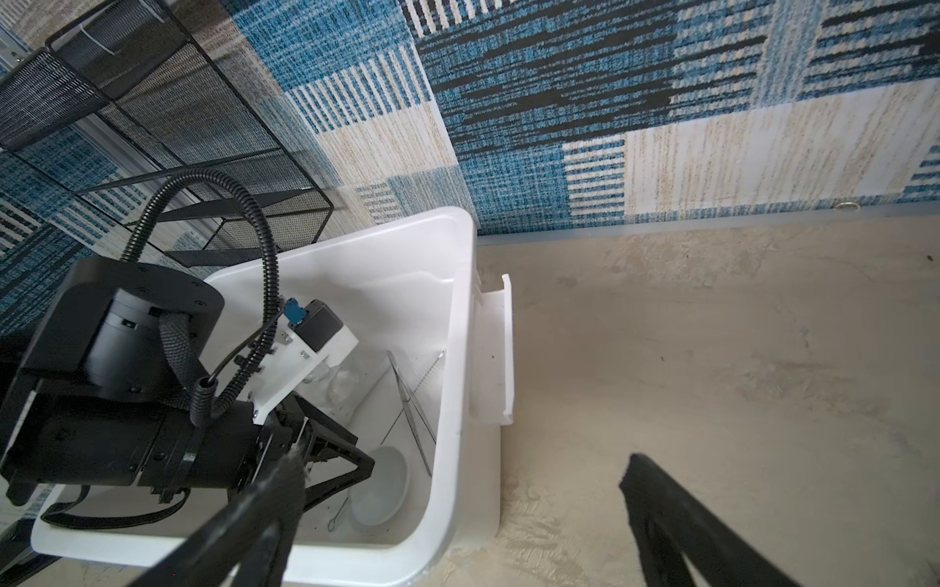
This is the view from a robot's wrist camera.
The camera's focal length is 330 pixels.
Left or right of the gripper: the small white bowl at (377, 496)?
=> My answer: left.
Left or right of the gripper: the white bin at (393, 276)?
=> My answer: left.
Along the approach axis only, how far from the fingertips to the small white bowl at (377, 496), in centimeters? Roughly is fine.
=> 15 cm forward.
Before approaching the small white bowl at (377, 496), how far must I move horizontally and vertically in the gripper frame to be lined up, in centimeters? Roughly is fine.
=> The gripper should go 8 cm left and 23 cm down.
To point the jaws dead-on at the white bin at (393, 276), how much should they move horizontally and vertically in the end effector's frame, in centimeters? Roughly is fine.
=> The alignment correction needed for the white bin at (393, 276) in the gripper frame is 7 cm left and 5 cm down.
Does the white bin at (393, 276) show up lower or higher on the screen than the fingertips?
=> The white bin at (393, 276) is higher in the photo.
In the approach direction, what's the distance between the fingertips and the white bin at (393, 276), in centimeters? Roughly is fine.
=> Close to 23 cm.
